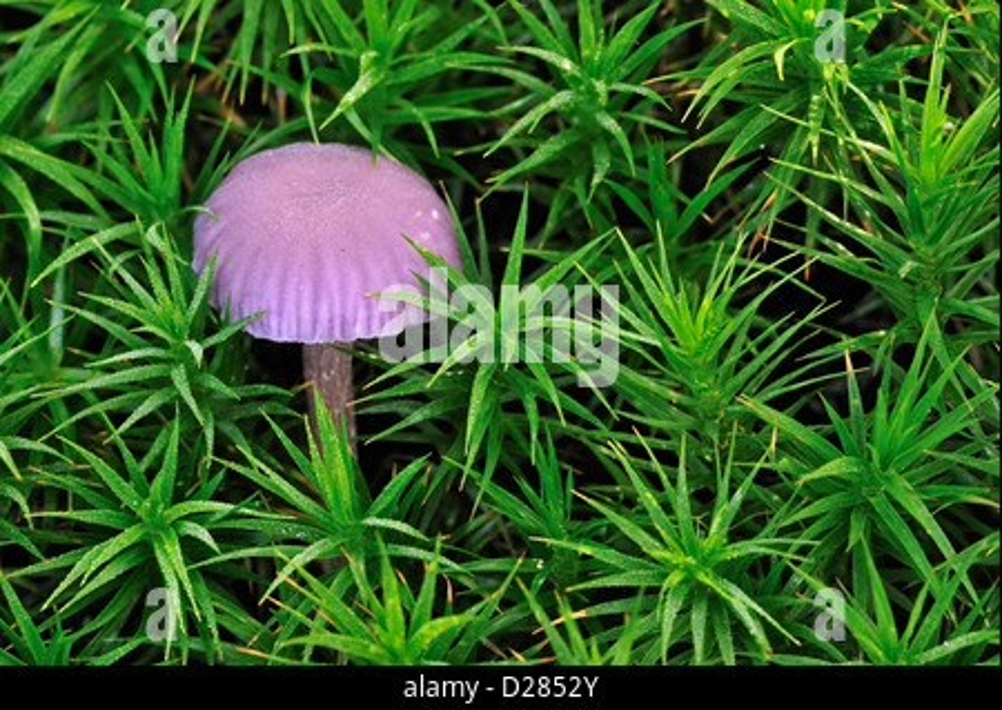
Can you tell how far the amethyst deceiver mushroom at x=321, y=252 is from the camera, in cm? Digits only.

17.2

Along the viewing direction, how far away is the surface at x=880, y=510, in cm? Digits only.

16.3

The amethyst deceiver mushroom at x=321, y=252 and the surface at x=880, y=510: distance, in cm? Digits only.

6.0

